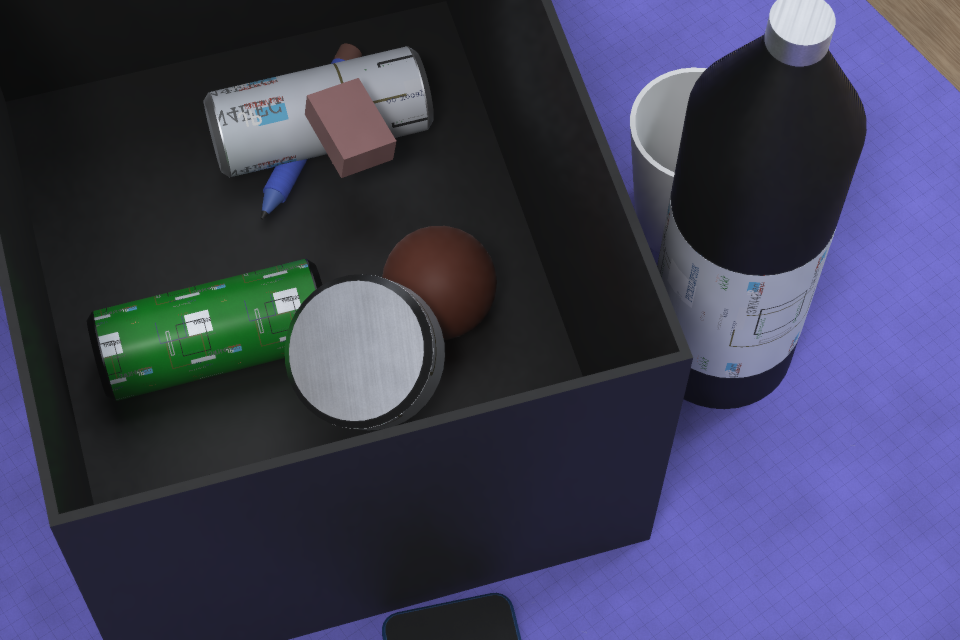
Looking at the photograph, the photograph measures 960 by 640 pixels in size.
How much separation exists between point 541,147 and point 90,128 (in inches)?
12.12

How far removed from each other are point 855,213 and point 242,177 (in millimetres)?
380

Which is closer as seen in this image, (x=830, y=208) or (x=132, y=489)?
(x=830, y=208)

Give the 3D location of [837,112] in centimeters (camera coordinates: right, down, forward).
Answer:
(16.8, -9.8, 90.4)

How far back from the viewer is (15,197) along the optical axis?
108.2 cm

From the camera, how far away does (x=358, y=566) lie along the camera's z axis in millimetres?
987

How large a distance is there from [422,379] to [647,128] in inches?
8.43

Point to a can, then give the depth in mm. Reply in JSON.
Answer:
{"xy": [364, 352], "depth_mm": 1047}

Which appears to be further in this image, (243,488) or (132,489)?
(132,489)

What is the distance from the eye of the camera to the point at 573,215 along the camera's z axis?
1.040 meters

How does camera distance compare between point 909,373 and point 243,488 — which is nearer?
point 243,488

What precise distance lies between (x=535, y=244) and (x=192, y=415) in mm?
231

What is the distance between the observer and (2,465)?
1096 millimetres

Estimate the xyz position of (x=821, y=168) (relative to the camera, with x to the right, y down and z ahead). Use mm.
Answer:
(162, -72, 912)

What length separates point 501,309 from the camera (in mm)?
1146

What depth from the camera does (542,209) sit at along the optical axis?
1118mm

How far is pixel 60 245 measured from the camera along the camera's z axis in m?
1.163

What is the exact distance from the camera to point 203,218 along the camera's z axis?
117.4 cm
